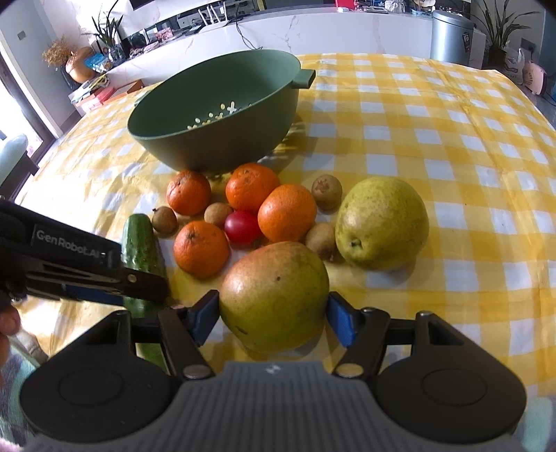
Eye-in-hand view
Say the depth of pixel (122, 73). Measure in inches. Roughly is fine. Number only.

59

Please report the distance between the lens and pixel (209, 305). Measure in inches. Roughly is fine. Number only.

5

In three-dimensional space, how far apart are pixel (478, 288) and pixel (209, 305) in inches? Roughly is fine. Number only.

7

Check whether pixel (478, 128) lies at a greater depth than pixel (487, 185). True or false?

True

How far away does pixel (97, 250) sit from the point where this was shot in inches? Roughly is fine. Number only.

4

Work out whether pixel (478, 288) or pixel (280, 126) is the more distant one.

pixel (280, 126)

